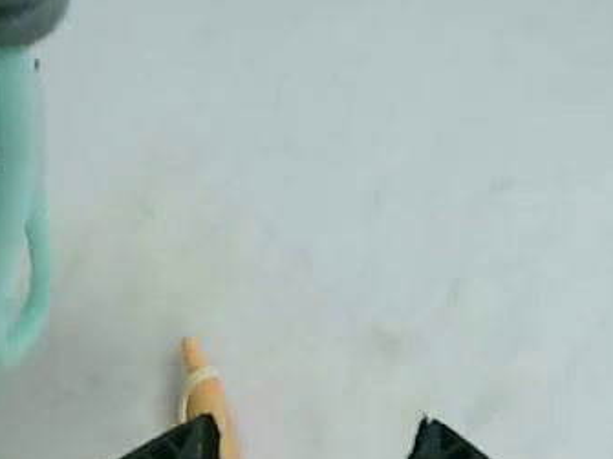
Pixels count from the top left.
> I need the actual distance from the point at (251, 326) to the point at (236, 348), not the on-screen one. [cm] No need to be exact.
1 cm.
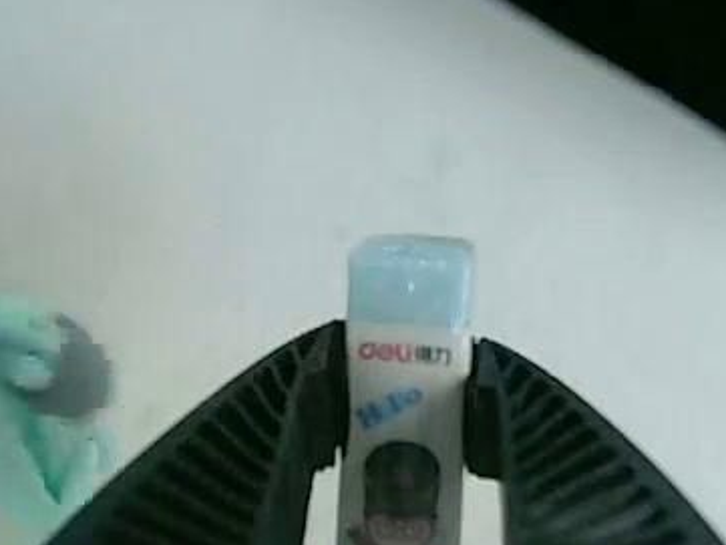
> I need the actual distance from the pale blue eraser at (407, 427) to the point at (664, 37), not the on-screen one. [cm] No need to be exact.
52 cm.
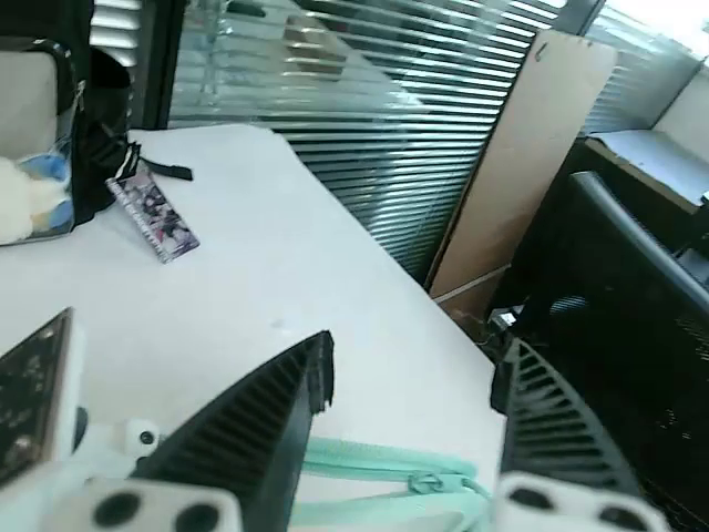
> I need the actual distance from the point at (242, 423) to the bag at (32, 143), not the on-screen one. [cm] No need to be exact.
42 cm.
